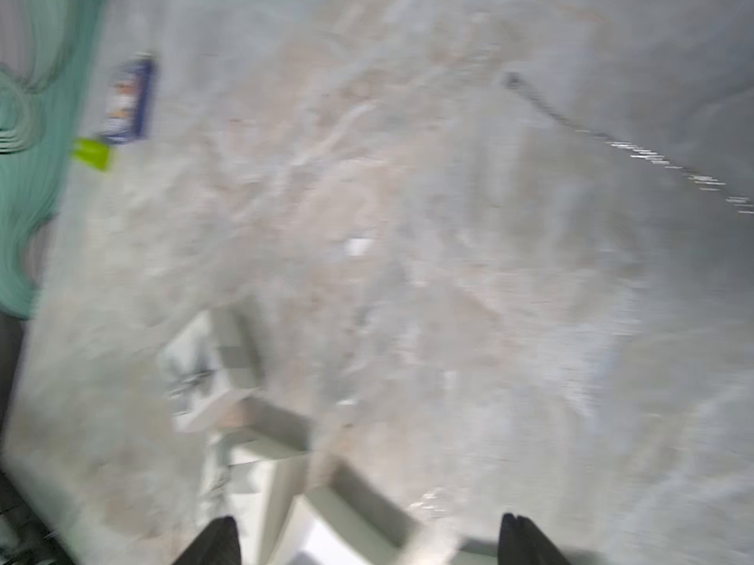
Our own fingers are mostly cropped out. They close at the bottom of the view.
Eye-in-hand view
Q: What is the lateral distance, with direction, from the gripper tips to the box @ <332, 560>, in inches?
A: The side offset from the fingertips to the box @ <332, 560> works out to 0.8 inches to the left.
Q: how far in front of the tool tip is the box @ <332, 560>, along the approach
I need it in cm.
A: The remaining forward travel before the fingers are even with the box @ <332, 560> is 11.9 centimeters.
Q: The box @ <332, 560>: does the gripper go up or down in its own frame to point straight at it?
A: In the gripper's own frame, pointing straight at the box @ <332, 560> requires the gripper to move down.
